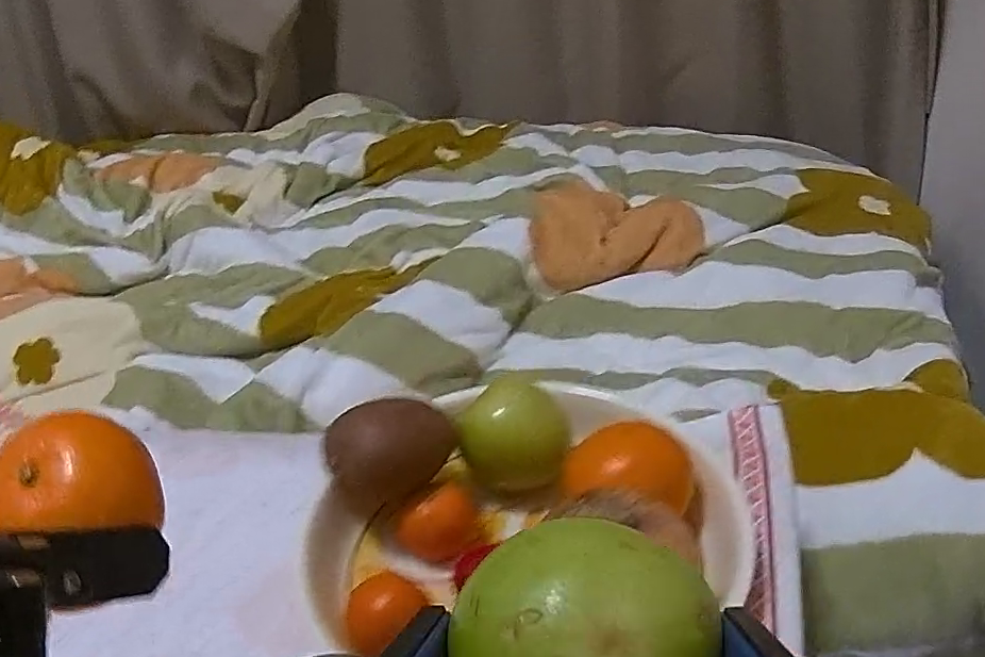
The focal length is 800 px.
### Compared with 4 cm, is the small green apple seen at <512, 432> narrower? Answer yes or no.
No.

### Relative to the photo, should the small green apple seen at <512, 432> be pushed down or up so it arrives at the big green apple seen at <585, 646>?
Down.

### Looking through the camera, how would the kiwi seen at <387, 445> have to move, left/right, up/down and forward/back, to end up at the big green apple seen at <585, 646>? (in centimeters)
8.4 cm to the right, then 2.7 cm down, then 22.5 cm back.

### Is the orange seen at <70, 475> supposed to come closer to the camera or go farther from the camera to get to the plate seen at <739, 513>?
Farther.

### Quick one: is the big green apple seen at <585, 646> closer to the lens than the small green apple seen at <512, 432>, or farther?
Closer.

